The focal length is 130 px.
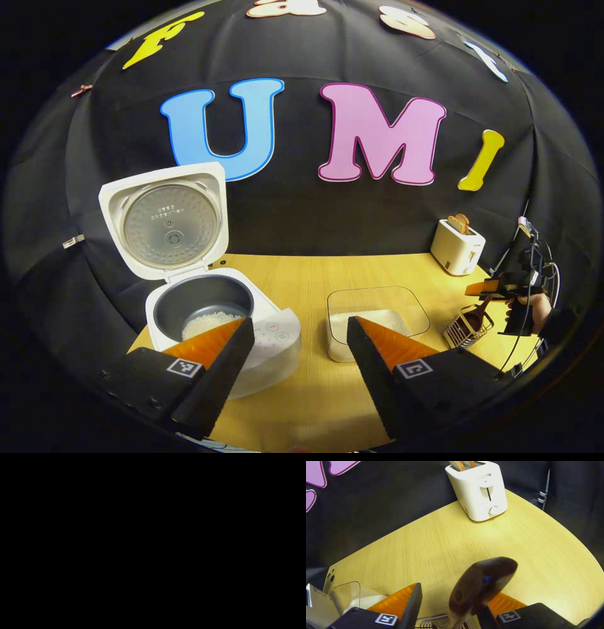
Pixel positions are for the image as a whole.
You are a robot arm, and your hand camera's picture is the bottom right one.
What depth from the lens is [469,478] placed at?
0.243 meters

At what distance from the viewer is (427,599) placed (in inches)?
10.25

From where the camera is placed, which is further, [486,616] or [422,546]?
[422,546]

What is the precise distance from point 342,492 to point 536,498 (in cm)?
82.9

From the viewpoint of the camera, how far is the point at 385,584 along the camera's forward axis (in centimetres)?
32.0

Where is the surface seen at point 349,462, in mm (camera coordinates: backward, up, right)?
(-167, 236, -270)

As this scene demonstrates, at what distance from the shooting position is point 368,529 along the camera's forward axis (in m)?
0.408

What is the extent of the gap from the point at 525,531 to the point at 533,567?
11.1cm

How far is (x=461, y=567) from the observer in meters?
0.291

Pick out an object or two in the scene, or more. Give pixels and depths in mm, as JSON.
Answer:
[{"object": "wooden spoon", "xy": [476, 590], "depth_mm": 63}]

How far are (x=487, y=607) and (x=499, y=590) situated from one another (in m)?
0.034

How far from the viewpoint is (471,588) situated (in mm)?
67

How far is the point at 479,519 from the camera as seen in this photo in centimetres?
34.1

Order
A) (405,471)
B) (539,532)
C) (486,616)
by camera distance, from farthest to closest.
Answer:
(405,471) → (539,532) → (486,616)

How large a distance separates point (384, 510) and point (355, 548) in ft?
0.932

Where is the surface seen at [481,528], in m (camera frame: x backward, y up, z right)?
(-0.347, 0.052, 0.076)

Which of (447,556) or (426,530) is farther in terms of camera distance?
(426,530)

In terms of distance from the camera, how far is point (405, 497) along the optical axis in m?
0.375
